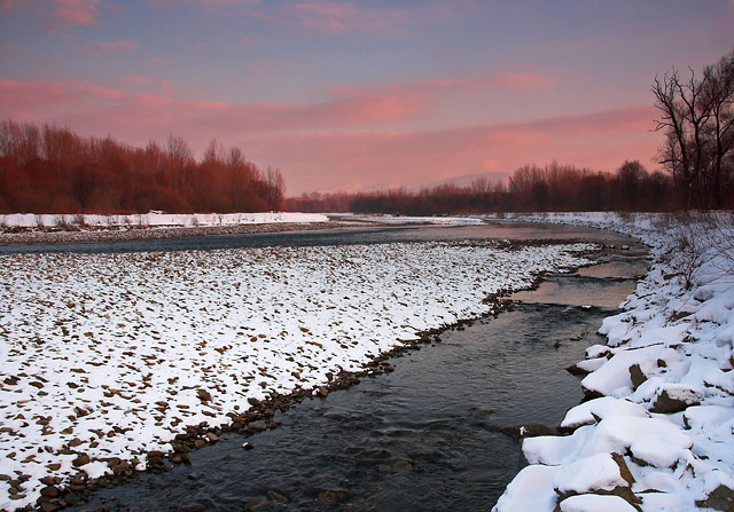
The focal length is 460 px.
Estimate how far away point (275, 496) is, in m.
6.301
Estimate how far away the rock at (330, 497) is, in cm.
628.9
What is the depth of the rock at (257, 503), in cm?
616.4
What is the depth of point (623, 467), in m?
5.133
